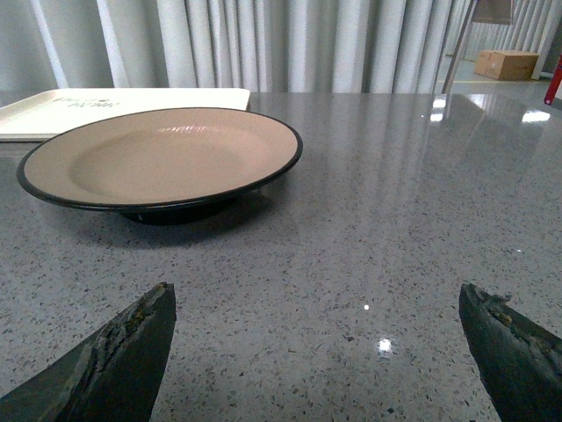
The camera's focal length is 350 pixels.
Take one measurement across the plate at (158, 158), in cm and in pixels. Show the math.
Real size ~ 20.4 cm
Edges: (19, 182), (301, 152)
Size in the image = sqrt((301 - 19)**2 + (182 - 152)**2) = 284 px
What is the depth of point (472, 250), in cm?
25.3
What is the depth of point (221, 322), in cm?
19.5
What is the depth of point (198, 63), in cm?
68.3
